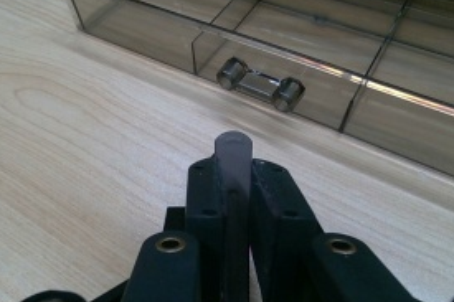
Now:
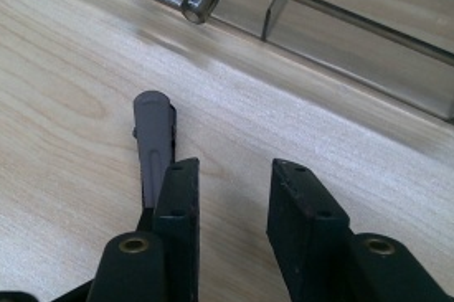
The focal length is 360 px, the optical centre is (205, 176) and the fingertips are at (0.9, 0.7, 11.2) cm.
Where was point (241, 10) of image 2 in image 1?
[318, 107]
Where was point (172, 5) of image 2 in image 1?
[263, 96]
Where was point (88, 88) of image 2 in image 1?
[178, 162]
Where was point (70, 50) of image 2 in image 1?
[164, 131]
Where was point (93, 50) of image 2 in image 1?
[185, 132]
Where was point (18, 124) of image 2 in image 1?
[110, 189]
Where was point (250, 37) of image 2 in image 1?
[327, 128]
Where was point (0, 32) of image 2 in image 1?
[104, 114]
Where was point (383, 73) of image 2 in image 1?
out of view
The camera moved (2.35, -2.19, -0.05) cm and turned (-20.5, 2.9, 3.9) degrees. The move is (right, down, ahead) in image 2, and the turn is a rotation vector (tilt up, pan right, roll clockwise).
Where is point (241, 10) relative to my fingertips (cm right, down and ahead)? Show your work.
In image 1: (318, 107)
Lens distortion: small
With the camera's turn undone = (318, 107) rotated by (20.5, -2.9, -3.9) degrees = (303, -49)
Parallax in x = 303 - 241 = 62 px
Pixels from centre = 303 - 205 = 98 px
Depth = (focal length × move right - pixels from centre × move ahead) / parallax = (360 × 2.35 - 98 × (-0.05)) / 62 = (846 - (-4.9)) / 62 = 850.9 / 62 = 13.7 cm
Right of the camera = (x - centre x) × depth / focal length = (241 - 205) × 13.7 / 360 = 1.4 cm
Down from the camera = (y - centre y) × depth / focal length = (10 - 176) × 13.7 / 360 = -6.3 cm
From the fingertips = (right, down, depth) - fingertips = (1.4, -6.3, 13.7) - (0.9, 0.7, 11.2) = (0.5, -7.0, 2.5) cm
Would the fingertips close on that exact spot? no
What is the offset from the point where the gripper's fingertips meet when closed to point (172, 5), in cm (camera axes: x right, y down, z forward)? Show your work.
In image 1: (263, 96)
Lens distortion: small
With the camera's turn undone = (263, 96) rotated by (20.5, -2.9, -3.9) degrees = (241, -61)
Parallax in x = 241 - 172 = 69 px
Pixels from centre = 241 - 205 = 36 px
Depth = (focal length × move right - pixels from centre × move ahead) / parallax = (360 × 2.35 - 36 × (-0.05)) / 69 = (846 - (-1.8)) / 69 = 847.8 / 69 = 12.3 cm
Right of the camera = (x - centre x) × depth / focal length = (172 - 205) × 12.3 / 360 = -1.1 cm
Down from the camera = (y - centre y) × depth / focal length = (5 - 176) × 12.3 / 360 = -5.8 cm
From the fingertips = (right, down, depth) - fingertips = (-1.1, -5.8, 12.3) - (0.9, 0.7, 11.2) = (-2.0, -6.5, 1.1) cm
Would the fingertips close on that exact spot? no
